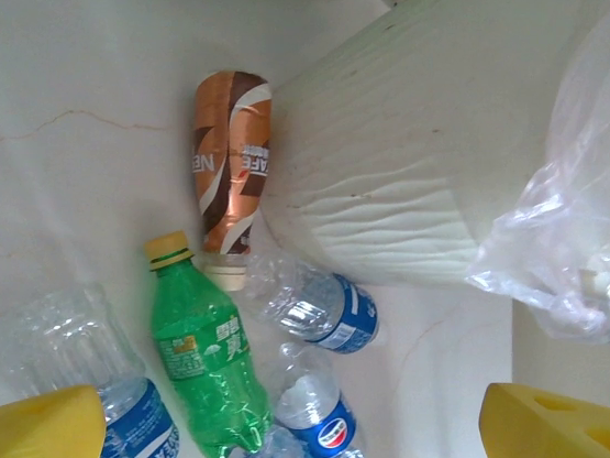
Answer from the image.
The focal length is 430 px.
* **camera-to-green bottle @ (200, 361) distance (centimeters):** 28.0
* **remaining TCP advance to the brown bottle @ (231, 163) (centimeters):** 24.0
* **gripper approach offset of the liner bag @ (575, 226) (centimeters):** 10.5
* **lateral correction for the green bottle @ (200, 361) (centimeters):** left: 5.7
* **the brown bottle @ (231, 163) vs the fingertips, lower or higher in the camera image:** higher
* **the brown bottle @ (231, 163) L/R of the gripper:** left
